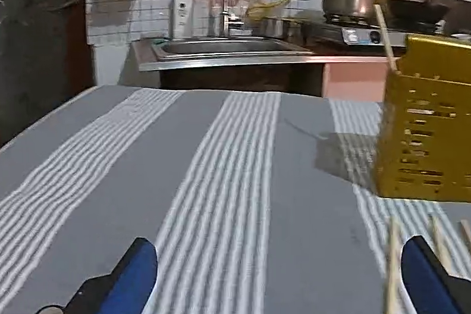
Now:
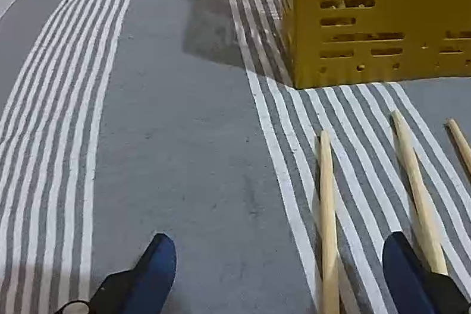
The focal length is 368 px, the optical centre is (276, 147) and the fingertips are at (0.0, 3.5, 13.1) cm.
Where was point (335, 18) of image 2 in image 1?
[407, 160]
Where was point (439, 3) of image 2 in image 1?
[463, 157]
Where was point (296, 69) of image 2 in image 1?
[381, 187]
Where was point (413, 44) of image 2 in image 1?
[447, 180]
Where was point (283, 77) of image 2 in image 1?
[373, 191]
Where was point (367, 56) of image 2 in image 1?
[421, 183]
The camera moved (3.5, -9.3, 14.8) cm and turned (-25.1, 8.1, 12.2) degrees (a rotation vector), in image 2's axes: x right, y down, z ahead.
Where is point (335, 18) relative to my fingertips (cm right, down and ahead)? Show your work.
Same point in image 1: (407, 160)
Lens distortion: too large to triangulate
Depth ≈ 18.0 cm
Right of the camera ≈ 3.0 cm
Down from the camera ≈ -6.7 cm
Offset = (right, down, depth) − fingertips = (3.0, -6.7, 18.0) − (0.0, 3.5, 13.1) = (3.0, -10.2, 4.9) cm
Between the fingers? no
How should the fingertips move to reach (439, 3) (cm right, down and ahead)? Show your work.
Same point in image 1: (463, 157)
Lens distortion: too large to triangulate
Depth ≈ 17.5 cm
Right of the camera ≈ 8.8 cm
Down from the camera ≈ -7.9 cm
Offset = (right, down, depth) − fingertips = (8.8, -7.9, 17.5) − (0.0, 3.5, 13.1) = (8.8, -11.4, 4.4) cm
Between the fingers? no
